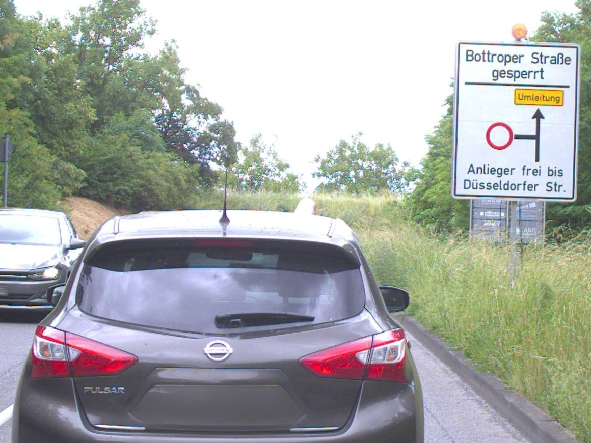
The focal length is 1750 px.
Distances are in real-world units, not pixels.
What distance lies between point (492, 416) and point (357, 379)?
6431 millimetres

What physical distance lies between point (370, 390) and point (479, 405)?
7218 mm

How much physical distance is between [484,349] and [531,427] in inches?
179

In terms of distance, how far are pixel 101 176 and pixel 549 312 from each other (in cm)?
5818

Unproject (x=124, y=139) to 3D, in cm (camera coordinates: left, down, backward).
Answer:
(705, -337, -7202)

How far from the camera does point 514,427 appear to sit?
489 inches

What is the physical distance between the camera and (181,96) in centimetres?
7997

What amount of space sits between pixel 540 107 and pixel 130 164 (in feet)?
165

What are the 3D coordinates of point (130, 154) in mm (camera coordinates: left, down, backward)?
(6758, -2755, -71656)

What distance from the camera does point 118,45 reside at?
7920cm

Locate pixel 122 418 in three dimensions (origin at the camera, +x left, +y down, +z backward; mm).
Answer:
(691, 778, -6953)

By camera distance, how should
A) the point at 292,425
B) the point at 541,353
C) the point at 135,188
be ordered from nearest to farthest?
the point at 292,425 → the point at 541,353 → the point at 135,188

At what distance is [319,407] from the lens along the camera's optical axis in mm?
6985

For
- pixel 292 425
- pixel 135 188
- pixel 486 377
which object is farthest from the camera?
pixel 135 188

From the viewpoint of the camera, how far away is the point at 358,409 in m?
6.96

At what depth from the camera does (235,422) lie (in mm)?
6934

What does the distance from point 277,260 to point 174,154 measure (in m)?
66.4

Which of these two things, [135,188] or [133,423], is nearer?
[133,423]

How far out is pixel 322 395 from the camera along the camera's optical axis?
7029 mm

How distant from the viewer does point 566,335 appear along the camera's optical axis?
13.3m

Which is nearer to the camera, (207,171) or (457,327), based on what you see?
(457,327)

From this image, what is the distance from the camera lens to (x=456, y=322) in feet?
64.8

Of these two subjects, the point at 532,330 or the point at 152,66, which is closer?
the point at 532,330
